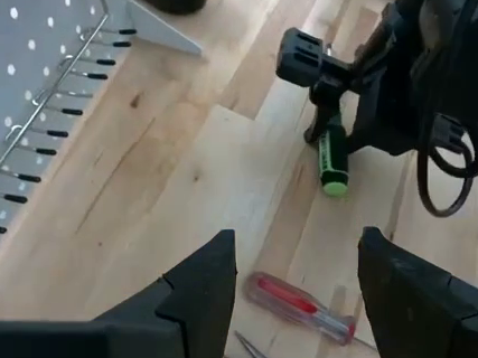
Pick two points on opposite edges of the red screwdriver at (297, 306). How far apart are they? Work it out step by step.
True size ≈ 9.7 cm
Endpoints: (246, 280), (353, 334)
Size in pixels = √((353 - 246)² + (334 - 280)²) = 120 px
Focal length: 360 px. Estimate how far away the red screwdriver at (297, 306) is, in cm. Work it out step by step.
Distance from the camera = focal length · true size / size in pixels = 360 · 9.7 / 120 = 29.1 cm
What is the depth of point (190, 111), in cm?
37.2
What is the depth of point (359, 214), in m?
0.361
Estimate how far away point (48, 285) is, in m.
0.276
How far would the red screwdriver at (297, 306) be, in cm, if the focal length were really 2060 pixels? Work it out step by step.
Distance from the camera = focal length · true size / size in pixels = 2060 · 9.7 / 120 = 166.5 cm
